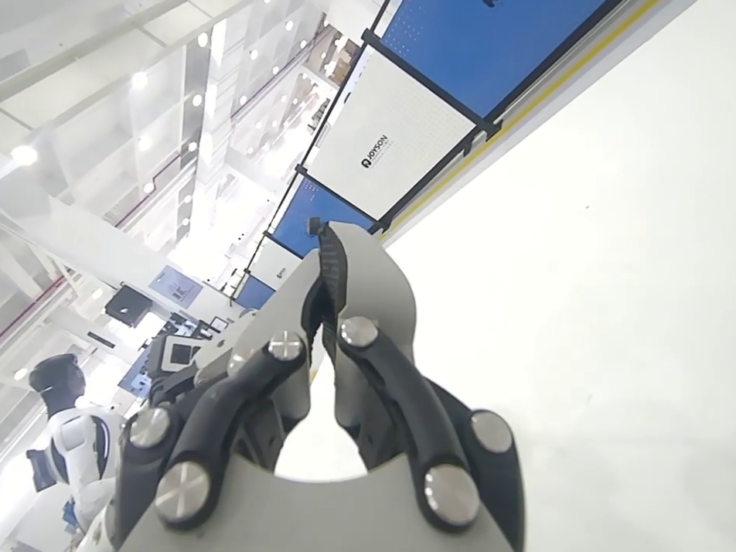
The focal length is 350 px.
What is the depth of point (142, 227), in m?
7.32
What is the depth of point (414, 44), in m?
2.09
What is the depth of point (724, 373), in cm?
16.5
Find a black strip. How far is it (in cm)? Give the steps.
Location: (370, 35)
Opposite edges: (363, 33), (489, 128)
Size in the image = √((489 − 363)² + (128 − 33)²) = 158 px
Real size ≈ 99.5 cm
Depth = focal length × real size ÷ size in the image = 350 × 99.5 ÷ 158 = 220.4 cm
